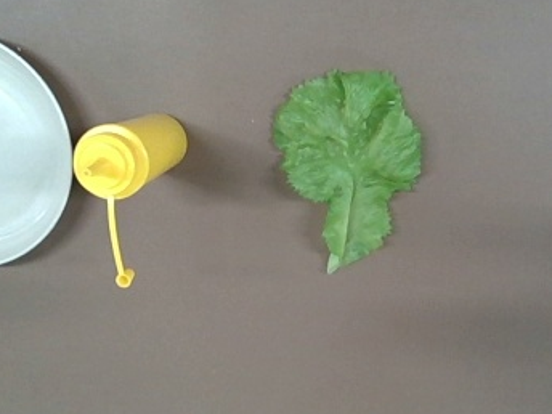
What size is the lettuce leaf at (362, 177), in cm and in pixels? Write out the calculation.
Real size ≈ 14.4 cm
Edges: (317, 77), (389, 235)
Size in pixels = √((389 - 317)² + (235 - 77)²) = 174 px
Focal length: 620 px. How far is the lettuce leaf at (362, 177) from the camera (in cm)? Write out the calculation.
Distance from the camera = focal length × real size / size in pixels = 620 × 14.4 / 174 = 51.3 cm
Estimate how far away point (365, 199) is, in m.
0.51
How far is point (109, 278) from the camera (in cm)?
55.6
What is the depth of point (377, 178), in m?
0.51
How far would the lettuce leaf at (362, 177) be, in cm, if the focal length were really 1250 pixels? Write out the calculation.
Distance from the camera = focal length × real size / size in pixels = 1250 × 14.4 / 174 = 103.4 cm
